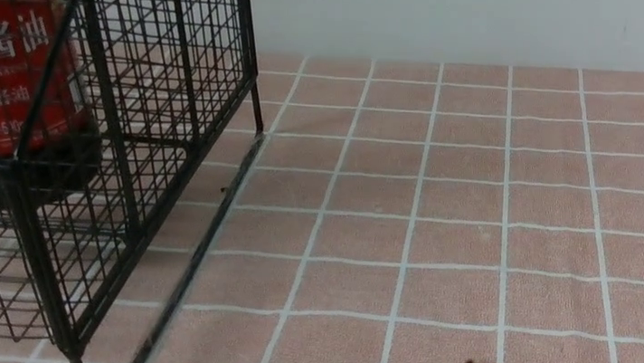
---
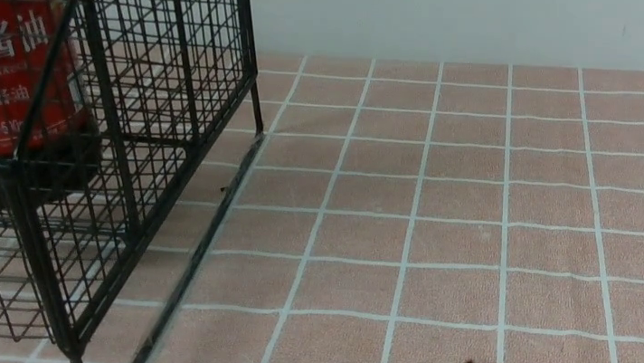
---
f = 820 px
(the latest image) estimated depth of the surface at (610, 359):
32 cm
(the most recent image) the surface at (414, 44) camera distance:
57 cm
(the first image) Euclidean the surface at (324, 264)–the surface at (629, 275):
14 cm
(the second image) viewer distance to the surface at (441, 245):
39 cm
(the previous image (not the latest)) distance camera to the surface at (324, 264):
38 cm
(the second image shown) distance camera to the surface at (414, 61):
57 cm
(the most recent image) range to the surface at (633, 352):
32 cm
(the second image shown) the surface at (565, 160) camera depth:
45 cm
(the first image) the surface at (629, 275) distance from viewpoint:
36 cm
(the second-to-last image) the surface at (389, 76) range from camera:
55 cm
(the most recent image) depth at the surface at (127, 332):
34 cm
